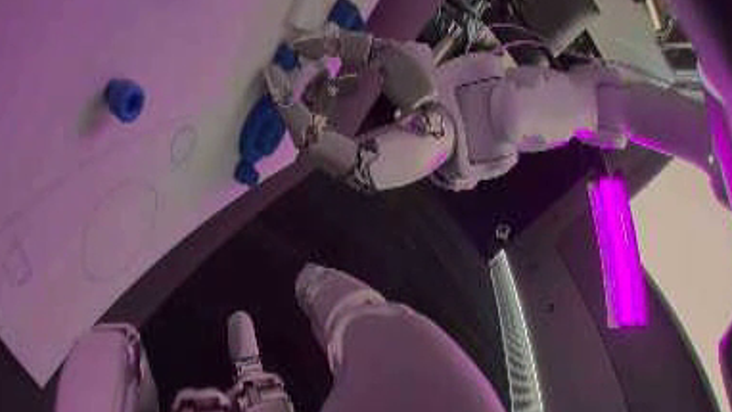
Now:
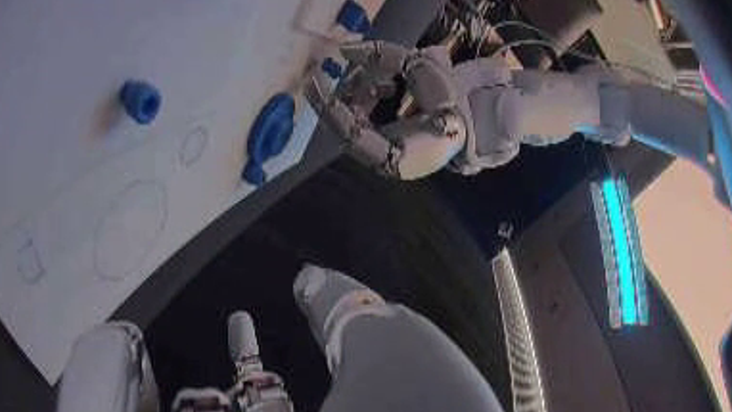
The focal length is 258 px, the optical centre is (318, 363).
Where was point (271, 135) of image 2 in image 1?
[263, 135]
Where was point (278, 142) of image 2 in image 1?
[271, 142]
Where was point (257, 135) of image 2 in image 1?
[249, 134]
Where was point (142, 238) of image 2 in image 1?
[132, 239]
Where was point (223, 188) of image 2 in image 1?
[214, 188]
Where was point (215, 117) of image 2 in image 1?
[204, 117]
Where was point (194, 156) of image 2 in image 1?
[183, 155]
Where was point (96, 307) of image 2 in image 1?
[87, 308]
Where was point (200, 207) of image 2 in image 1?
[191, 208]
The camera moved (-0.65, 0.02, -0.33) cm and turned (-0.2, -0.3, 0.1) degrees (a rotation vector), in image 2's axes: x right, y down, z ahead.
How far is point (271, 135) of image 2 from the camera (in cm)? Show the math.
Match in image 1: (263, 135)
Lens distortion: too large to triangulate
Estimated depth ≈ 20.3 cm
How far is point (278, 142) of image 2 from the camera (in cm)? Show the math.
Match in image 1: (271, 142)
Lens distortion: too large to triangulate
Estimated depth ≈ 21.3 cm
